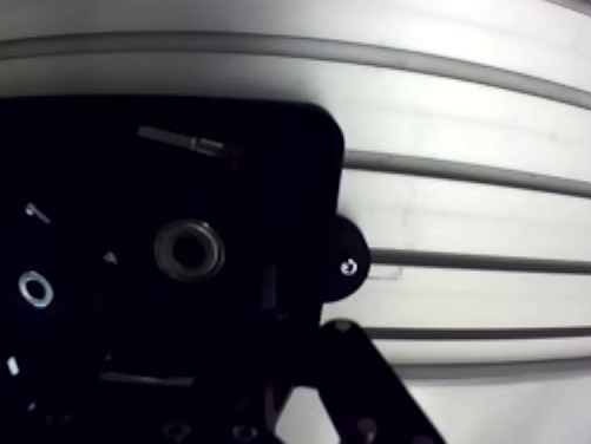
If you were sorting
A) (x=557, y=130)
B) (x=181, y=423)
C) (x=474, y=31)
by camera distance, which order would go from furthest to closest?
(x=557, y=130), (x=474, y=31), (x=181, y=423)

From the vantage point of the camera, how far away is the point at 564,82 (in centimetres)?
19.6

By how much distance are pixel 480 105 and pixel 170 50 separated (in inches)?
5.82

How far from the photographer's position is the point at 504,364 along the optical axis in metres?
0.271

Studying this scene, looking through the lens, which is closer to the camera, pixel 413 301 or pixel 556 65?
pixel 556 65

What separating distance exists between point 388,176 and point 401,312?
0.081m

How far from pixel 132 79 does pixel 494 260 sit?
213 millimetres

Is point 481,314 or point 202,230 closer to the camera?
point 202,230

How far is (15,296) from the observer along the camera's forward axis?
0.225 metres

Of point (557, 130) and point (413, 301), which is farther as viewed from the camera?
point (413, 301)

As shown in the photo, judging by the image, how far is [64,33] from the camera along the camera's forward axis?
7.05 inches

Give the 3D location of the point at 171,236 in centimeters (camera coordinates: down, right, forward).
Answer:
(0.7, -5.8, 20.7)

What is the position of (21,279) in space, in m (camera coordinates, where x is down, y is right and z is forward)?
(0.032, -0.154, 0.220)

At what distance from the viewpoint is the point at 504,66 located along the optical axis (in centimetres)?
19.3

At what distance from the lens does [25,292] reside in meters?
0.224

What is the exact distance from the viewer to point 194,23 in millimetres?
182

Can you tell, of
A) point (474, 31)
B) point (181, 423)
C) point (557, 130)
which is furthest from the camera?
point (557, 130)

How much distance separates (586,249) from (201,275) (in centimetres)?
22.7

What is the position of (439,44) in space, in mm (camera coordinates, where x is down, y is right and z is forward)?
(-82, 66, 189)

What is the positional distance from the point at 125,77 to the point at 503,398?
303mm

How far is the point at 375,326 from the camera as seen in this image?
25.2cm

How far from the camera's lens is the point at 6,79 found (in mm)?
186

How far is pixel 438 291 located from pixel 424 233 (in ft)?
0.126
